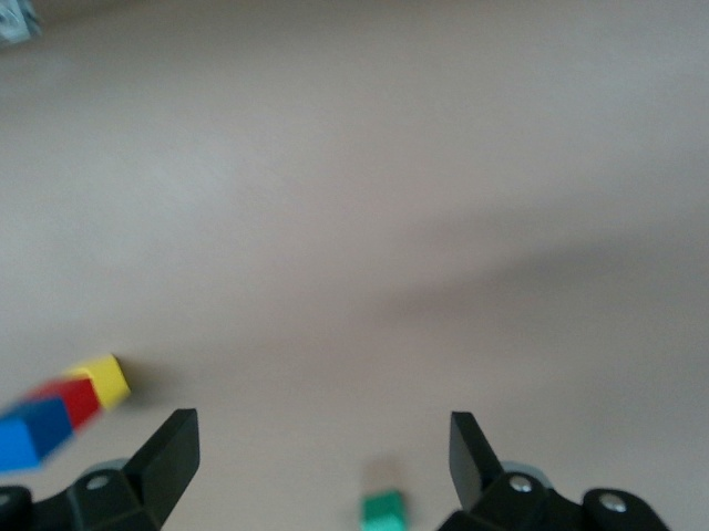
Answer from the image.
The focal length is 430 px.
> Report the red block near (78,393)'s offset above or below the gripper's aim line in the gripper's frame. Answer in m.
0.109 m down
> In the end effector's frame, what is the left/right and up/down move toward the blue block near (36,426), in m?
0.290 m to the left and 0.118 m down
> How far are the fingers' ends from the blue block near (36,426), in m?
0.387 m
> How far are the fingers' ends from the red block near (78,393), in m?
0.416 m
